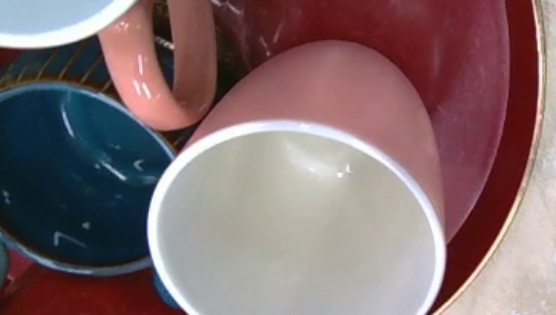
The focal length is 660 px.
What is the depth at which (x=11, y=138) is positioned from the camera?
0.261 metres

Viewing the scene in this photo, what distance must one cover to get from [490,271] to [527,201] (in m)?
0.042

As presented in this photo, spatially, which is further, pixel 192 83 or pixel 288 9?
pixel 288 9

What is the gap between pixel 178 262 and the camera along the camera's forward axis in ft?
0.652

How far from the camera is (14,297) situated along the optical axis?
254 millimetres

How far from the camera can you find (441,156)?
10.75 inches

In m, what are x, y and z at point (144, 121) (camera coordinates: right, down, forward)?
(-0.036, -0.009, 0.200)

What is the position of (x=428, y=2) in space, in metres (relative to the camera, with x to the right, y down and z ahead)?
(0.056, -0.058, 0.247)

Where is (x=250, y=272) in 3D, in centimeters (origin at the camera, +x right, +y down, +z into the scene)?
(-0.8, 3.9, 22.4)

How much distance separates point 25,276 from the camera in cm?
26.5

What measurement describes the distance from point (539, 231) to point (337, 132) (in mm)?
161

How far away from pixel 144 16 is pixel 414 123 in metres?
0.081

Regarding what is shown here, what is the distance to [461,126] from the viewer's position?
10.42 inches

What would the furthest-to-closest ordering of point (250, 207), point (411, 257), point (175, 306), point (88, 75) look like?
1. point (175, 306)
2. point (250, 207)
3. point (88, 75)
4. point (411, 257)

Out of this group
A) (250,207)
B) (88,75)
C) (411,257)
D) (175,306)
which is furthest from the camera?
(175,306)

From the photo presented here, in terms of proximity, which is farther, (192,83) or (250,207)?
(250,207)

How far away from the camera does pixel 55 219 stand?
10.44 inches

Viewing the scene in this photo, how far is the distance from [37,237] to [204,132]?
0.109 m

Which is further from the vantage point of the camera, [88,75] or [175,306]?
[175,306]

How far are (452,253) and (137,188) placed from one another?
0.135m

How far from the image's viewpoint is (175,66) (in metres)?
0.217

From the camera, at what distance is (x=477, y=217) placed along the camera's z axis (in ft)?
0.897
